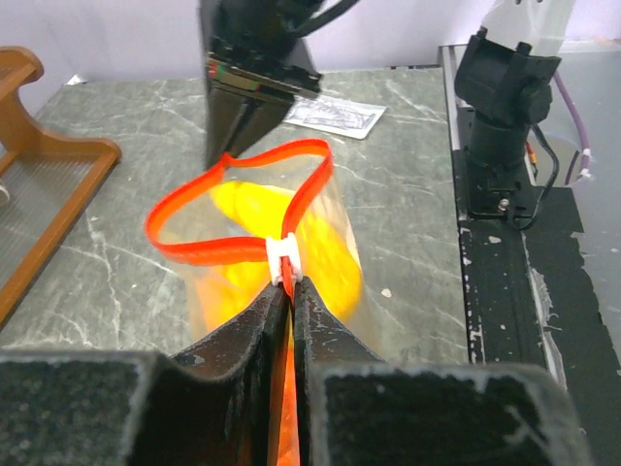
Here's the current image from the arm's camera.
The depth at point [106, 405] is 1.2 inches.
The depth of point [256, 26] is 10.0 inches.
Point [503, 100] sits 15.7 inches from the camera.
